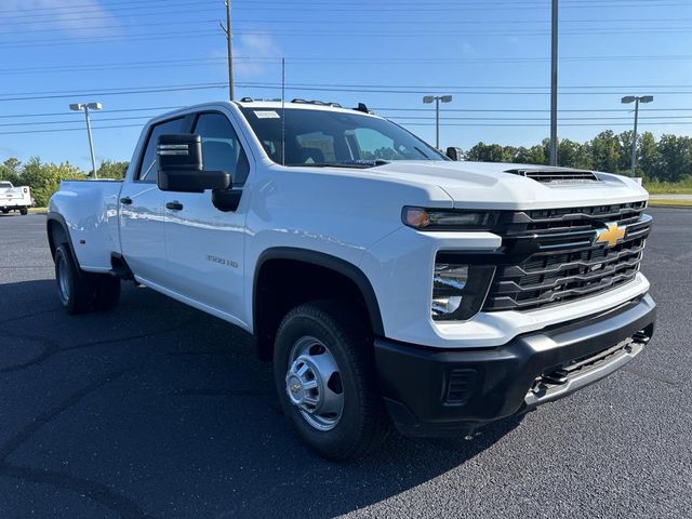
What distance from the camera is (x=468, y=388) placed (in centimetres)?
231

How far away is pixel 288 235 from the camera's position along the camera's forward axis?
9.55 ft

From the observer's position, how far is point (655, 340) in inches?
191

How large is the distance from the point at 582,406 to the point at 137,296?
213 inches

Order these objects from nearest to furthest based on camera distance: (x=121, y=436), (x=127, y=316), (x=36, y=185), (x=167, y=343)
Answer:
(x=121, y=436), (x=167, y=343), (x=127, y=316), (x=36, y=185)

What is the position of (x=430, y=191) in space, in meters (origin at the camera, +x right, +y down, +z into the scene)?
(0.35, -0.28, 2.28)

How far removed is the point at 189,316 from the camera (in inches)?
235

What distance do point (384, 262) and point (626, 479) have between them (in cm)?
166

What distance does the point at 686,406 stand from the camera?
3512mm

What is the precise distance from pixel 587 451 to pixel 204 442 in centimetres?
213

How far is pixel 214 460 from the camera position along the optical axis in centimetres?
295

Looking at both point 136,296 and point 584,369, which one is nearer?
point 584,369

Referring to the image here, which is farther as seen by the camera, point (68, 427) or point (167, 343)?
point (167, 343)

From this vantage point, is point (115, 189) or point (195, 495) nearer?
point (195, 495)

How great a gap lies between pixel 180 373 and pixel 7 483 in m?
1.58

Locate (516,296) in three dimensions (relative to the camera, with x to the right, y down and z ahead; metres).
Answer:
(0.74, 0.16, 2.40)

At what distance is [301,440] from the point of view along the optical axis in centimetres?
311

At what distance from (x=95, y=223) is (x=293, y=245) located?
132 inches

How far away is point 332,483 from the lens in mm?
2723

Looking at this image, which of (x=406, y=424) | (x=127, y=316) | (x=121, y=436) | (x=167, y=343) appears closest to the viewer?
(x=406, y=424)

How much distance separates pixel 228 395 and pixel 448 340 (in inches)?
81.9

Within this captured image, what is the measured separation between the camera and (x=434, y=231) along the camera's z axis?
2273mm

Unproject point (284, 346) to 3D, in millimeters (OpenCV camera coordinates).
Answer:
(-343, 488, 3080)
